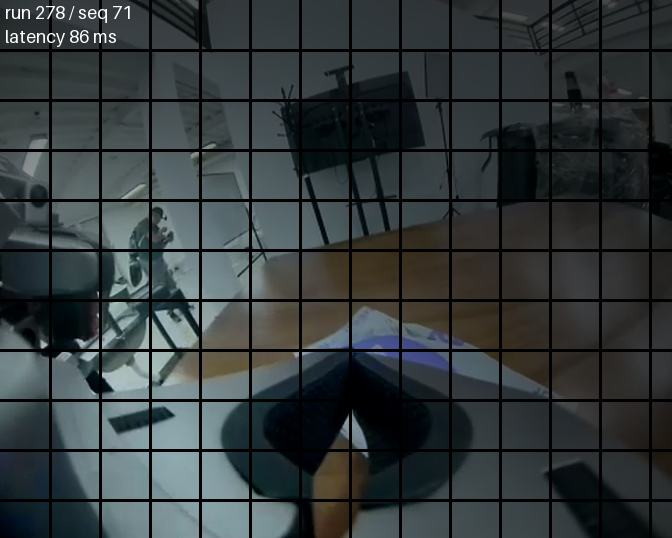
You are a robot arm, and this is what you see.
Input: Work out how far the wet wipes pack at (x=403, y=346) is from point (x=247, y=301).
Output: 0.32 m.
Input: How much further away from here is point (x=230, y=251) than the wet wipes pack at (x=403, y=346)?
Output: 4.29 m.
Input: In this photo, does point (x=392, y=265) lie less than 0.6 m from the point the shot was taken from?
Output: Yes.
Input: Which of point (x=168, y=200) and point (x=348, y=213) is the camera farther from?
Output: Point (x=348, y=213).
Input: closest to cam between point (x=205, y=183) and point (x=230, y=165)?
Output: Point (x=205, y=183).
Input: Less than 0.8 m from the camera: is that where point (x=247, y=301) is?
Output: Yes.
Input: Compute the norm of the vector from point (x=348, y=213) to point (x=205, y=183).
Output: 1.78 m.
